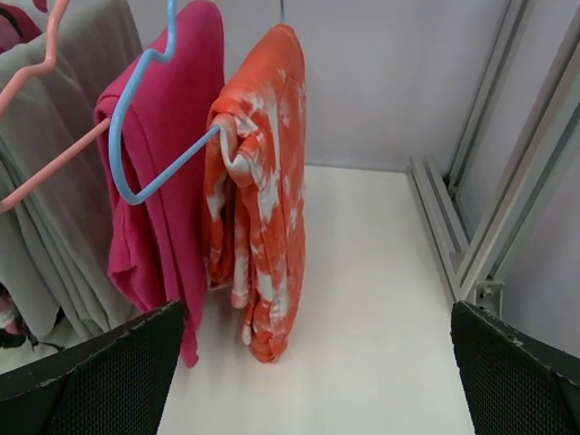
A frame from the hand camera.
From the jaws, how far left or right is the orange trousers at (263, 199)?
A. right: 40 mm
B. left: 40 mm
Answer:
B
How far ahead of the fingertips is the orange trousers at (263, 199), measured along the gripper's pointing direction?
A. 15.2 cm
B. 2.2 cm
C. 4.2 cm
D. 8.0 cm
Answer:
A
